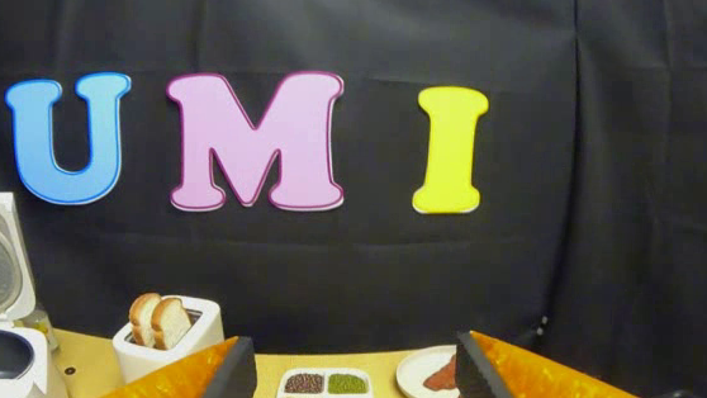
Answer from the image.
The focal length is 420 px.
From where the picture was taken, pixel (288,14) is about 76.1 cm away.
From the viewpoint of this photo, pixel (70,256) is 76.2 cm away.
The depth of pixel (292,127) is 80.2 cm.
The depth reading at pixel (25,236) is 71.5 cm.
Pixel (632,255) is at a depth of 75.9 cm.
